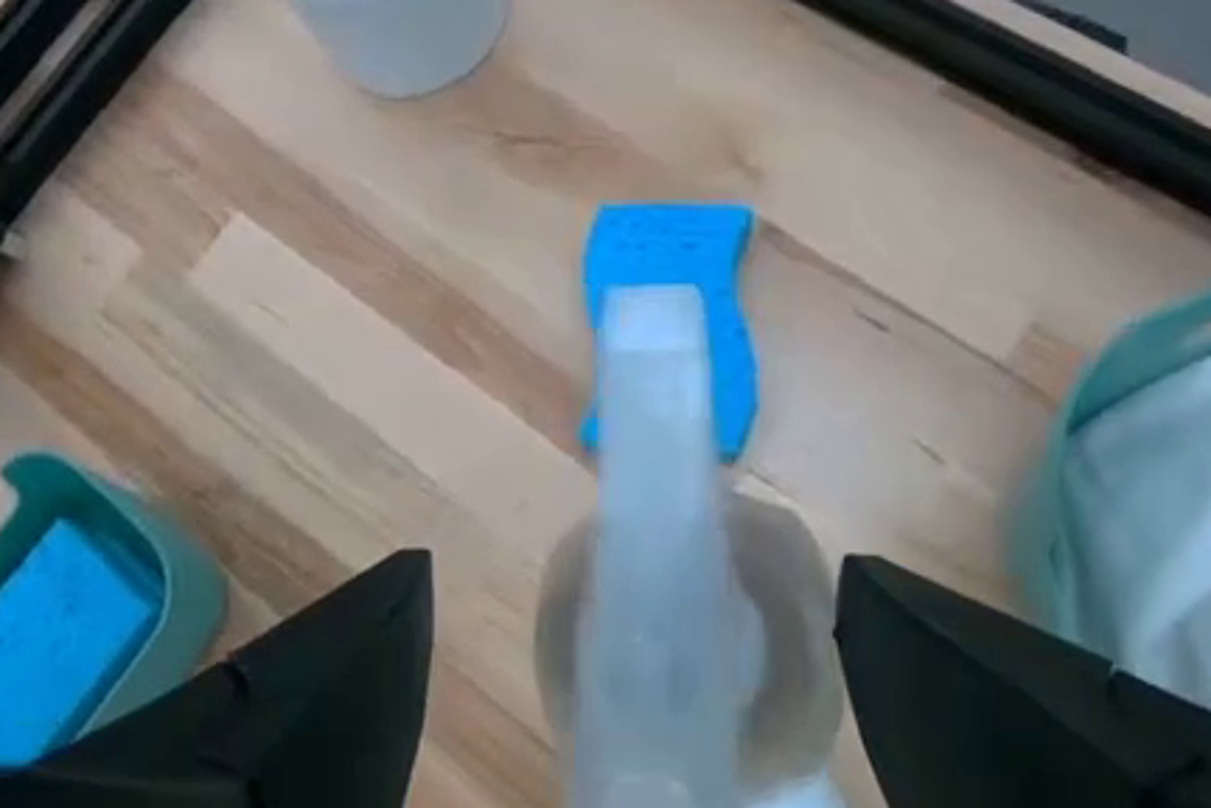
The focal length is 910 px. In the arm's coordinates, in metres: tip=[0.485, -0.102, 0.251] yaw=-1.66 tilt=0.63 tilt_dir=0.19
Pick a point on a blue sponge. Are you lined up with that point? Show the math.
Blue sponge: pixel (7, 697)
Spot straight below the gripper: (649, 595)
Gap right in the picture ≈ -0.286 m
Gap up in the picture ≈ -0.024 m
Picture right, in the arm's axes = (cos(yaw), sin(yaw)) = (cos(-1.66), sin(-1.66)) = (-0.089, -0.996)
Picture up, in the arm's axes = (-sin(yaw), cos(yaw)) = (0.996, -0.089)
Move = gap right × picture right + gap up × picture up = -0.286 × (-0.089, -0.996) + (-0.024) × (0.996, -0.089) = (0.002, 0.287) m
Goal = tip + move = (0.485, -0.102) + (0.002, 0.287) = (0.487, 0.185) m
Distance to move = √(0.002² + 0.287²) = 0.287 m
Lined up (within 0.02 m)? 0.287 ≥ 0.02, so no
